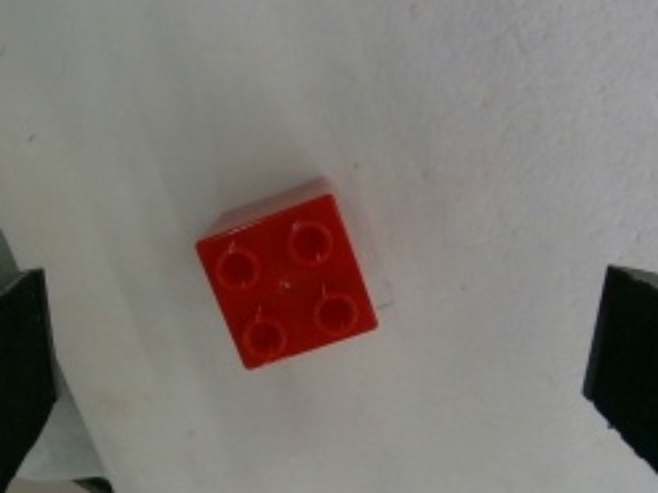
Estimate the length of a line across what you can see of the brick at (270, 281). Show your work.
True size ≈ 3.1 cm
Edges: (217, 301), (352, 252)
Apparent size = sqrt((352 - 217)^2 + (301 - 252)^2) = 144 px
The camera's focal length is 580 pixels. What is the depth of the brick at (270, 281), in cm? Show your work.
Depth = focal length * true size / apparent size = 580 * 3.1 / 144 = 12.5 cm
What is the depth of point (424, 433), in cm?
17.2
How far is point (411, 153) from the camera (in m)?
0.154
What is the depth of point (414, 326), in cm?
16.4
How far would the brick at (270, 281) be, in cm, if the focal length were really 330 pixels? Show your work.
Depth = focal length * true size / apparent size = 330 * 3.1 / 144 = 7.1 cm
